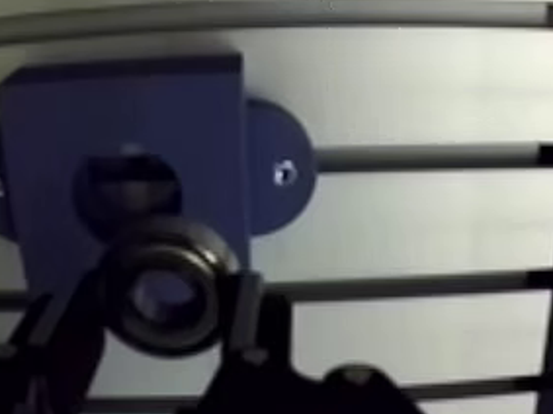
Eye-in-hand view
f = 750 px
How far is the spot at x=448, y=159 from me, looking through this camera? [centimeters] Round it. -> 26 centimeters.
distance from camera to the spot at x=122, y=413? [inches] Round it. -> 12 inches.
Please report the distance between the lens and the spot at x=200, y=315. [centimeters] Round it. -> 17 centimeters.
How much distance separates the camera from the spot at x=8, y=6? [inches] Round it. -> 9 inches.
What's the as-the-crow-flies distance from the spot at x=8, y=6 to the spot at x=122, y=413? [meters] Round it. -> 0.16 meters.
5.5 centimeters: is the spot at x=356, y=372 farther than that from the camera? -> Yes.
